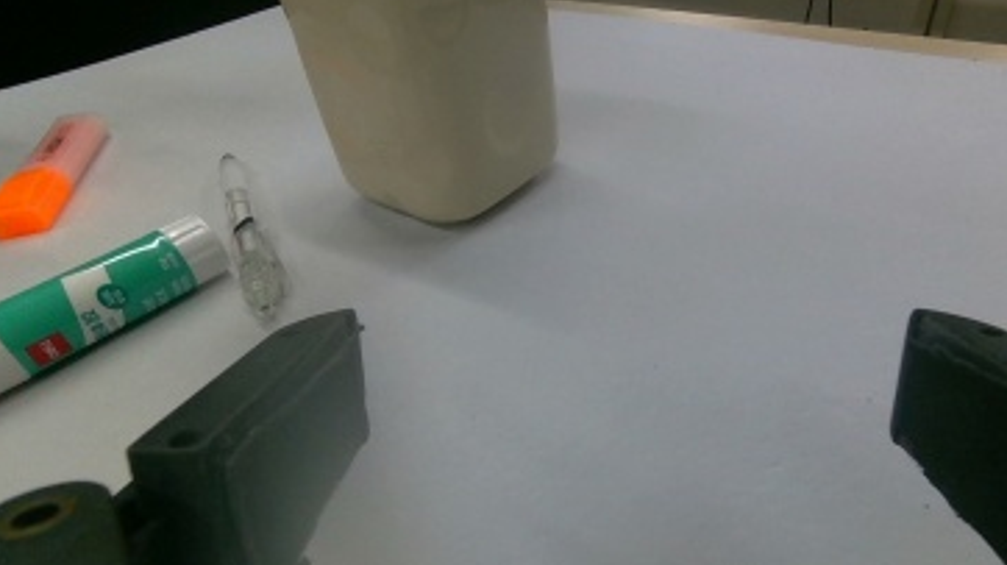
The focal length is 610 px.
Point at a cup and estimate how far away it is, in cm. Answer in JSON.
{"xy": [424, 79], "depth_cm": 20.6}
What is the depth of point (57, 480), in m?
0.17
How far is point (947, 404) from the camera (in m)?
0.08
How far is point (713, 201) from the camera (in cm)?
25.4
